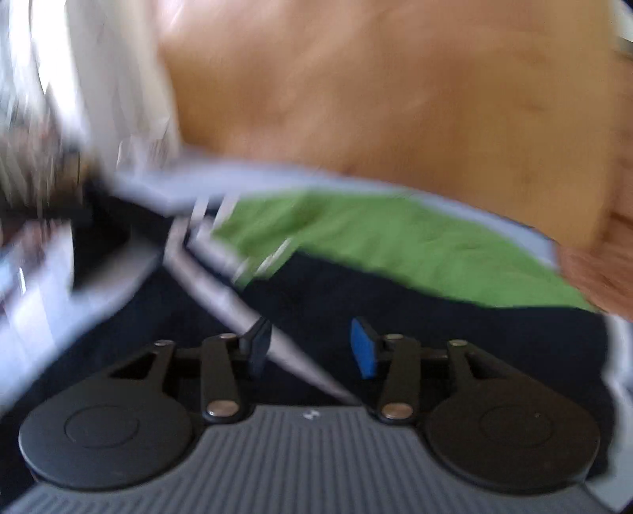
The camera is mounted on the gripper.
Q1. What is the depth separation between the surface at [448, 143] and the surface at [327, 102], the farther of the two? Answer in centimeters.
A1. Approximately 5.0 centimetres.

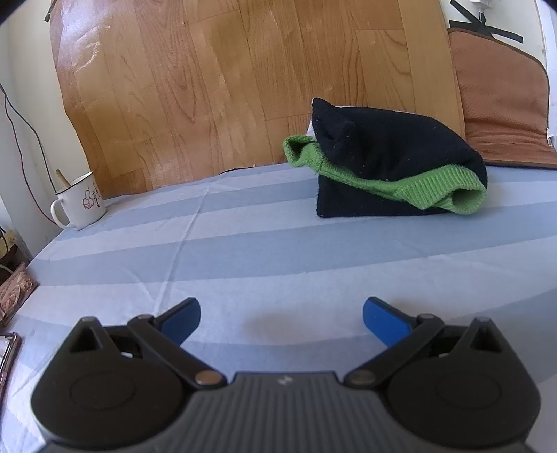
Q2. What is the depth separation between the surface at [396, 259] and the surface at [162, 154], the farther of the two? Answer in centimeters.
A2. Approximately 24.3 centimetres.

